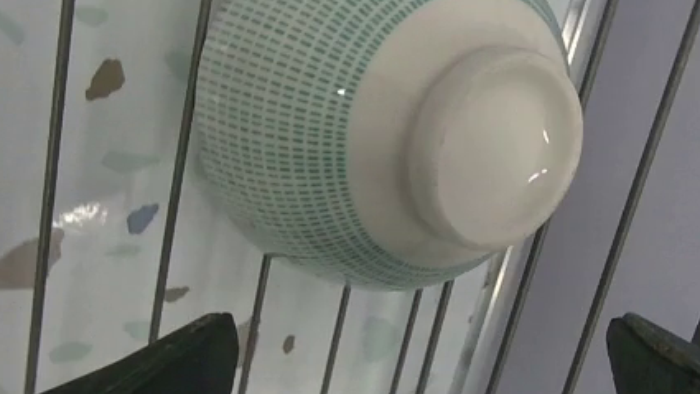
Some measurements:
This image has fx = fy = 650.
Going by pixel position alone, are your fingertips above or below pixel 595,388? Above.
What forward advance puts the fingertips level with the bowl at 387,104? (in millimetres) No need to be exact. 33 mm.
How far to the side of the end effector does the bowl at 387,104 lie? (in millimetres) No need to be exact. Left 7 mm.
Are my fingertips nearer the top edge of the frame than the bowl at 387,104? No.
